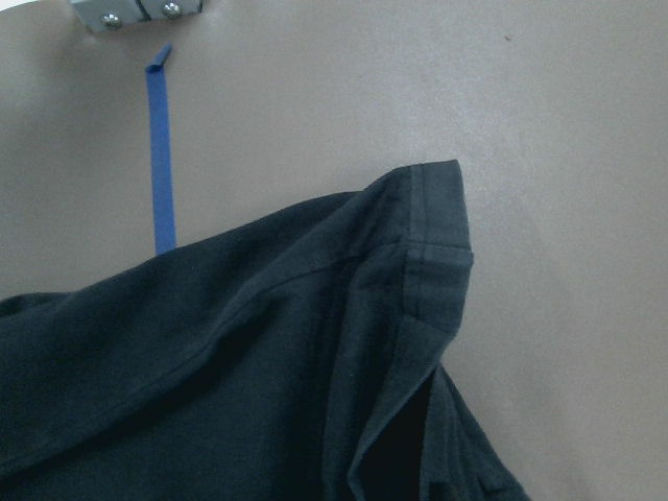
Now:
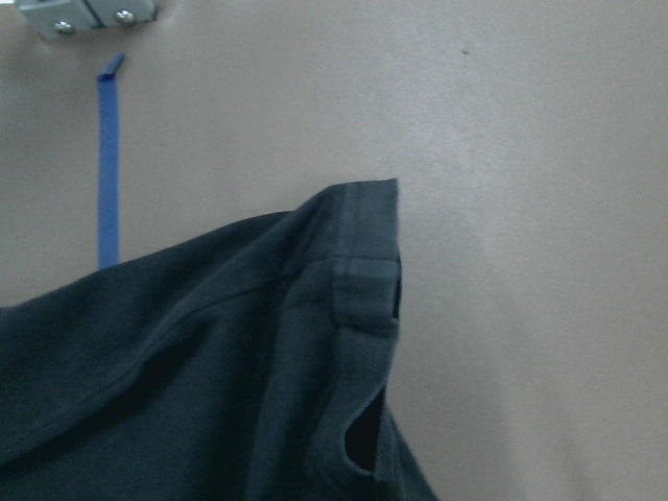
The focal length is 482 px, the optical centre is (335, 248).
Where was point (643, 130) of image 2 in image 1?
out of view
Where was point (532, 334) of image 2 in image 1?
out of view
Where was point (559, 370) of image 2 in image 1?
out of view
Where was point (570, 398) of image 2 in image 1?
out of view
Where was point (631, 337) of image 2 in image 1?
out of view
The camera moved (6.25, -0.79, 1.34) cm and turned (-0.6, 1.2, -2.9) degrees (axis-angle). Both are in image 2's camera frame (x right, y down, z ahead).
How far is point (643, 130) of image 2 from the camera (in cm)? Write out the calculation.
In image 1: out of view, so can't triangulate
Estimated depth ≈ 22.2 cm
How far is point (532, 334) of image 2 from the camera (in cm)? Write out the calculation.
In image 1: out of view, so can't triangulate
Estimated depth ≈ 19.7 cm
